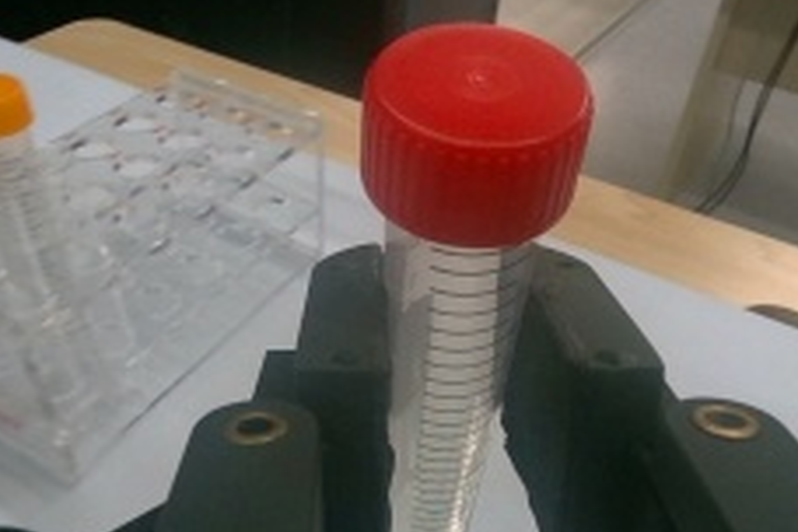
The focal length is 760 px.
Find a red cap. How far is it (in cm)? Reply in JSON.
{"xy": [477, 99], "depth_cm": 6.1}
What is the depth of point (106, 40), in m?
0.568
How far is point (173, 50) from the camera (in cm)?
56.9
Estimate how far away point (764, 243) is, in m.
0.428
